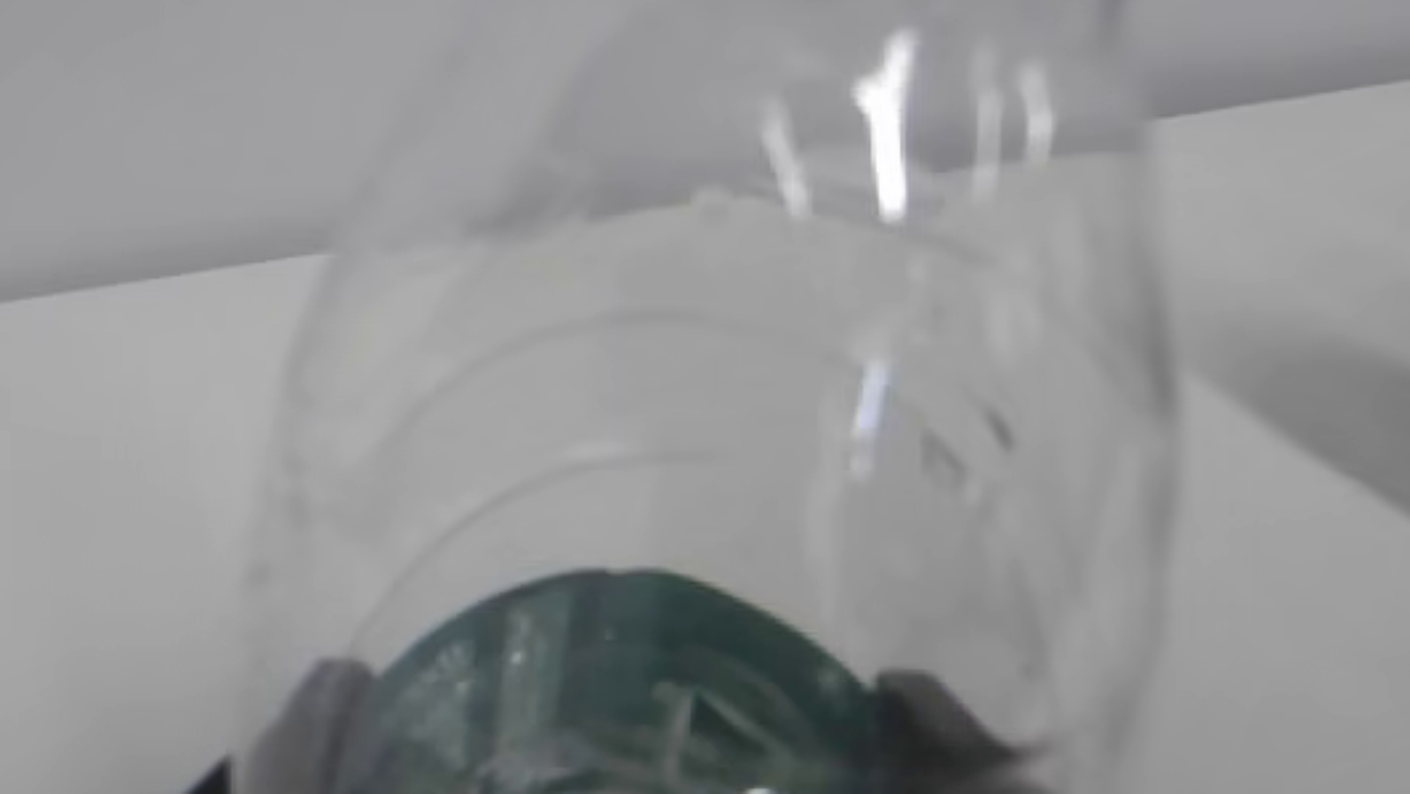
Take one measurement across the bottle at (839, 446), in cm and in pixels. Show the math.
Real span ≈ 19.8 cm
Edge pixels: (288, 393), (1173, 479)
Span in pixels = √((1173 − 288)² + (479 − 393)²) = 889 px
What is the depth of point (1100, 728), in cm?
22.6
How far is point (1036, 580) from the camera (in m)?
0.26
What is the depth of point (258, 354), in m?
0.30
